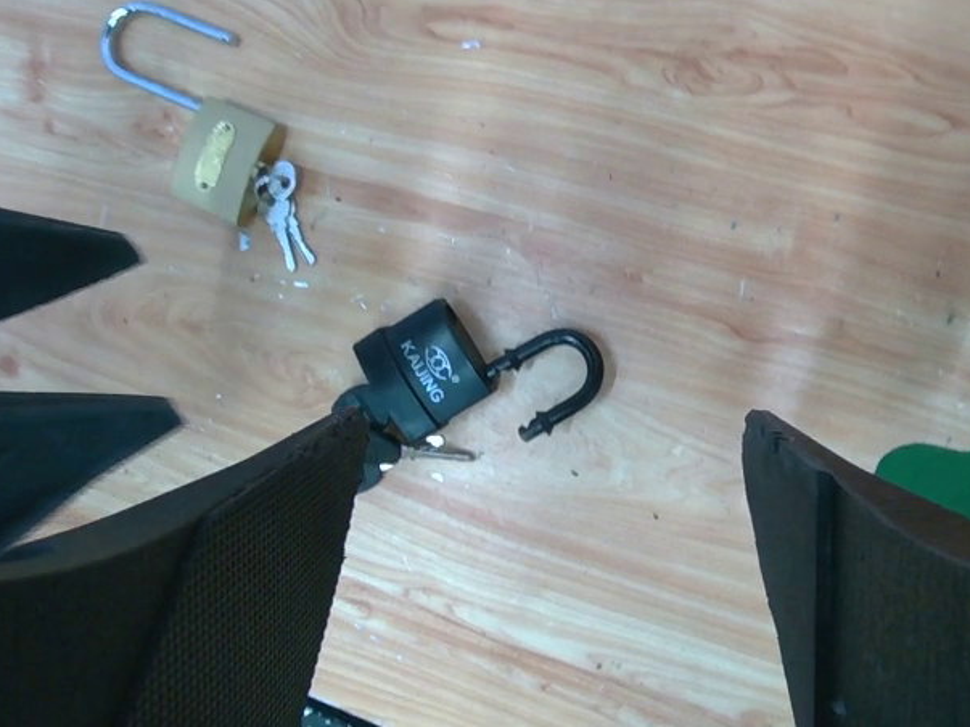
how far ahead along the gripper direction is the brass padlock at <230, 140>
Spell it out.
Answer:
nine inches
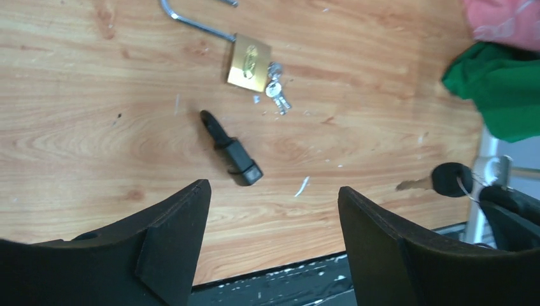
how far ahead along the gripper direction is the key at <274, 94>
Spell it out.
Answer:
eight inches
